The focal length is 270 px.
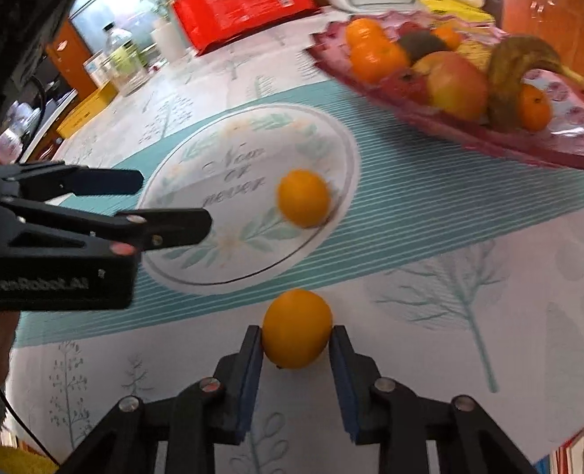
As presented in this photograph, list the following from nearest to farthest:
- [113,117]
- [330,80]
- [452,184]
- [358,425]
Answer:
[358,425], [452,184], [330,80], [113,117]

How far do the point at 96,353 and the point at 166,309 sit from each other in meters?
0.08

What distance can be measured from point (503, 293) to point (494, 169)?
0.10 m

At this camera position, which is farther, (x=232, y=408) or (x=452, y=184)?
(x=452, y=184)

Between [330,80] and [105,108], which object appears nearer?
[330,80]

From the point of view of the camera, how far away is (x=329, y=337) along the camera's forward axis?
11.5cm

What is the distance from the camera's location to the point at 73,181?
0.13 metres

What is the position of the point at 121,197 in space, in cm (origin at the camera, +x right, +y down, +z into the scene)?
(-18.5, -4.7, 25.2)

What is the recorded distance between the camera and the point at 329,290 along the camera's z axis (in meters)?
0.15

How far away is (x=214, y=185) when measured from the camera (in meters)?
0.21

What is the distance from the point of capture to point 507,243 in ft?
0.43

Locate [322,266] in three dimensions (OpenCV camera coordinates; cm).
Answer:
(1.7, 1.7, 15.5)

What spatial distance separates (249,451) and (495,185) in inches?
9.11

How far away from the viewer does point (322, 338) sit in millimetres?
110

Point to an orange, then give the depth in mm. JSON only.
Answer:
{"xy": [297, 312], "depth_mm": 110}

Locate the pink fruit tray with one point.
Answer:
(583, 145)

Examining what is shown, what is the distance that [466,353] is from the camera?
0.356 feet

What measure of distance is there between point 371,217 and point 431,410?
0.12 meters

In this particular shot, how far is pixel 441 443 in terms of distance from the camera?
56mm
